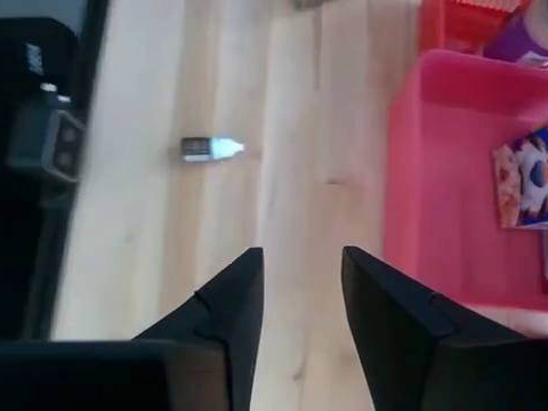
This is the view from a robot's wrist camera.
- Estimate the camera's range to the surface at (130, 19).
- That's 31.8 centimeters.
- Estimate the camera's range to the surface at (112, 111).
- That's 30.1 centimeters.
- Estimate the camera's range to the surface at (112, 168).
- That's 29.3 centimeters.
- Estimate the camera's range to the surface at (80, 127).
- That's 27.4 centimeters.
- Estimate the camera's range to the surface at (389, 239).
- That's 29.7 centimeters.
